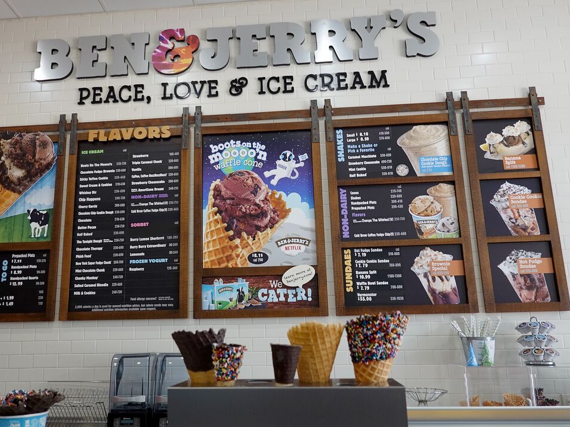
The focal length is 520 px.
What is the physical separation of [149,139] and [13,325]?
1.80 metres

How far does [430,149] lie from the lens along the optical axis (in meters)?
4.15

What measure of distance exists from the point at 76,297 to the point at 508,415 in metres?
3.08

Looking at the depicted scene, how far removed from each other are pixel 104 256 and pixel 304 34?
8.10ft

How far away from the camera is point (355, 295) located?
3.90 meters

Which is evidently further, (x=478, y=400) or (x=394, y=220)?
(x=394, y=220)

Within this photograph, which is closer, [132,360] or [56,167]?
[132,360]

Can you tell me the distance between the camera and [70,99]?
4415 millimetres

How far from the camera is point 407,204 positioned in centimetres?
406

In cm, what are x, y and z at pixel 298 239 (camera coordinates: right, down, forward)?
(10, 20, 402)

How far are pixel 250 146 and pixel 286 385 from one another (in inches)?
115

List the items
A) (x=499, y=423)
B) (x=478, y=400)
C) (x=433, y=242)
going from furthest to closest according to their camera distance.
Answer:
(x=433, y=242) > (x=478, y=400) > (x=499, y=423)

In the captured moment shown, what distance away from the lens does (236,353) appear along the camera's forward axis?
1.52 meters

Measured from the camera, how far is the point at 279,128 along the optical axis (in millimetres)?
4226

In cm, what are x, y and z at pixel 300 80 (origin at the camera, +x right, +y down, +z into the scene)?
(12, -111, 437)

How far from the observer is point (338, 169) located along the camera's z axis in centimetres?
414

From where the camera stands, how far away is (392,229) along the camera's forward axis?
13.2ft

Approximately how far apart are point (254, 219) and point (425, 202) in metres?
1.31

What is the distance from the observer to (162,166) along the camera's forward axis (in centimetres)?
420

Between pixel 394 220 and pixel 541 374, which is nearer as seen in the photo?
pixel 541 374

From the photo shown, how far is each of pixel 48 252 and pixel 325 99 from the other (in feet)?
8.28

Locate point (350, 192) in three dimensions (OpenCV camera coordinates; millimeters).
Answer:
(502, -163, 4098)

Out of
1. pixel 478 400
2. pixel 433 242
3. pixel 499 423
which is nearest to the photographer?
pixel 499 423
